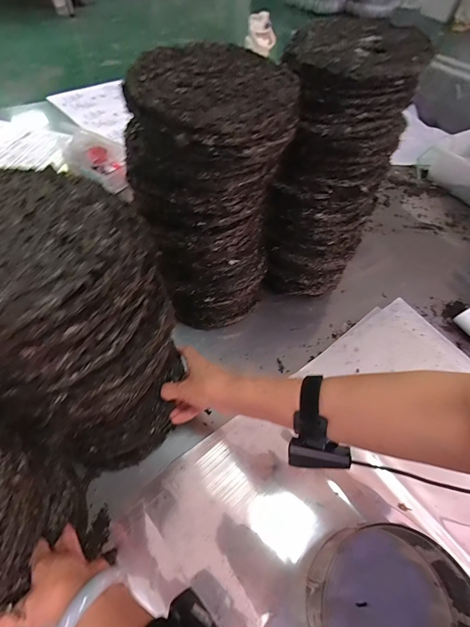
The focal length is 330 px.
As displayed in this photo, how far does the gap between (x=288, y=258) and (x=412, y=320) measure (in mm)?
322

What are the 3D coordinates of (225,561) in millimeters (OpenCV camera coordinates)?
(-12, 335, 444)

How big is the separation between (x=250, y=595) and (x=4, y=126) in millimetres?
1426

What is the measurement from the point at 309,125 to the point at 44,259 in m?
0.395

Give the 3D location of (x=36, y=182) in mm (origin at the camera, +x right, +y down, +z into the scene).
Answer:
(-177, -117, 295)

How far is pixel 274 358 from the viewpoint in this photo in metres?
0.659

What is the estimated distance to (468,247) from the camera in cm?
101.6

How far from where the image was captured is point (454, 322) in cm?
75.1

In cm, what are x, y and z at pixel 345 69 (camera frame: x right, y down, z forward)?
(13.9, -30.7, 41.5)

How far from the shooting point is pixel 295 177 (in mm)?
526

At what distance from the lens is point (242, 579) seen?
17.48 inches

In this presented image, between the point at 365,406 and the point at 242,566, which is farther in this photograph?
the point at 242,566

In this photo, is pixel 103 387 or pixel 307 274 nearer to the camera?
pixel 103 387

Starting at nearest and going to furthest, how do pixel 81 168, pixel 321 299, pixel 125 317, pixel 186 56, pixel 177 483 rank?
pixel 125 317 < pixel 186 56 < pixel 177 483 < pixel 321 299 < pixel 81 168

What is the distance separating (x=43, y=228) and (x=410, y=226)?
40.40 inches

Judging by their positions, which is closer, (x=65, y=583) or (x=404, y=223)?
(x=65, y=583)

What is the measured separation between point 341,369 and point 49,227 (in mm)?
527

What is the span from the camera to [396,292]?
1316 millimetres

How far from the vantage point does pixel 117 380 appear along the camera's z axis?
29.7cm

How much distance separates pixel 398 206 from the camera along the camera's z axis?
40.95 inches

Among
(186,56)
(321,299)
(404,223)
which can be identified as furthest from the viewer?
(404,223)

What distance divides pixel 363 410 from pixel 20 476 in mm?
358

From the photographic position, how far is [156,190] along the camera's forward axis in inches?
16.90
